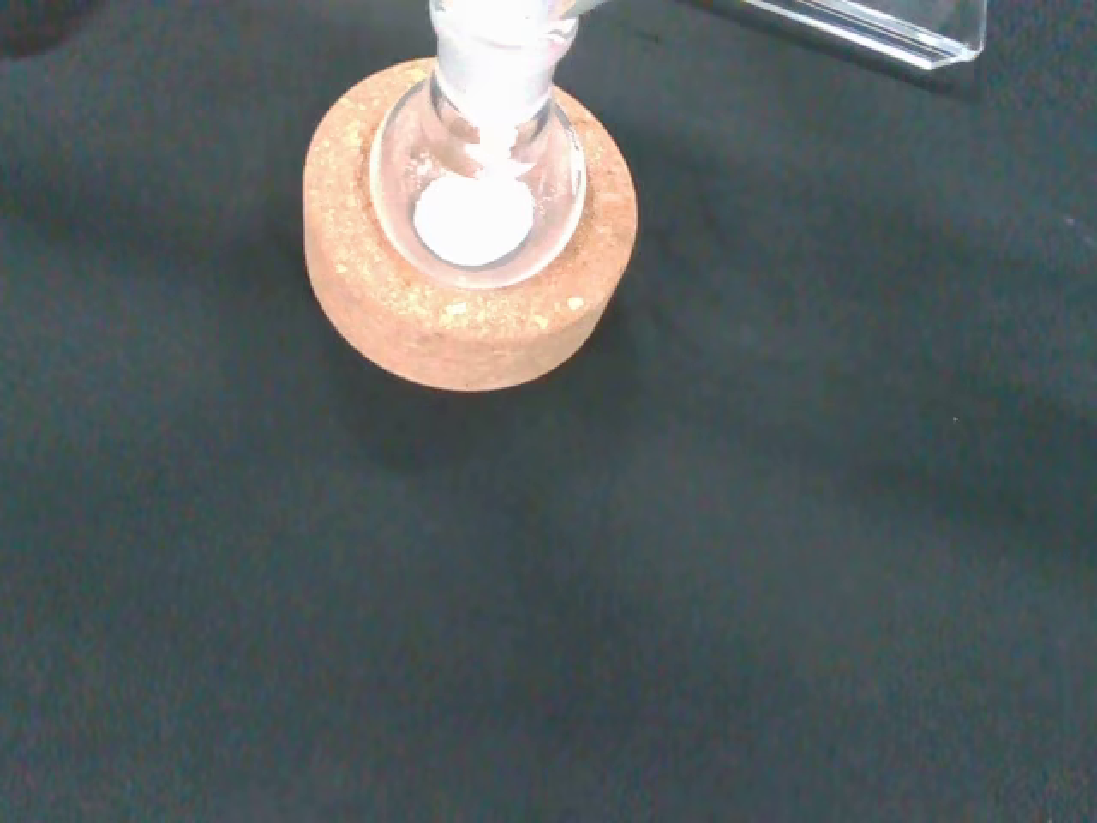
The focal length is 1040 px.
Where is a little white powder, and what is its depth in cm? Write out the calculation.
Pixel: (475, 222)
Opposite edges: (415, 231), (533, 204)
Span in pixels = √((533 - 415)² + (231 - 204)²) = 121 px
Real span ≈ 2.8 cm
Depth = focal length × real span / span in pixels = 1040 × 2.8 / 121 = 24.1 cm
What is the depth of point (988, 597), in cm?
26.8
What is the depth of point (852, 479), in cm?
27.3
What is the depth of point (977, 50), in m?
0.341
